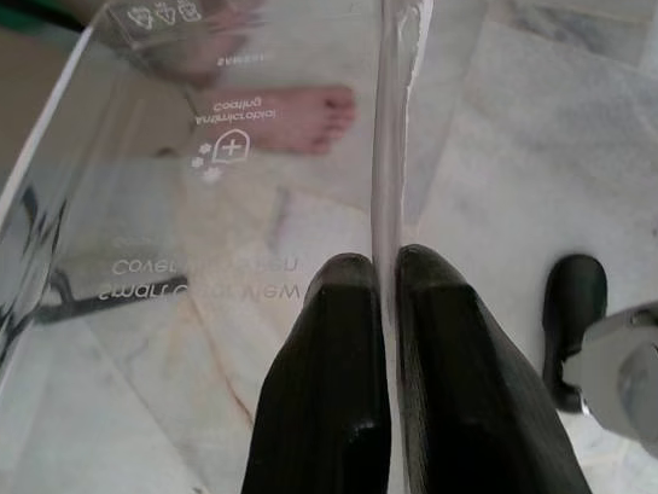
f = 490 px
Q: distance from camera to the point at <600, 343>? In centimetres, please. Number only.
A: 35.5
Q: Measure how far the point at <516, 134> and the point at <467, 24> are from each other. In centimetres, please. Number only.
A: 16.0
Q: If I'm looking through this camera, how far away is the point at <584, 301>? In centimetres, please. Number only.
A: 55.3
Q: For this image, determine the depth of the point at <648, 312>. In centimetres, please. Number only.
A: 31.0
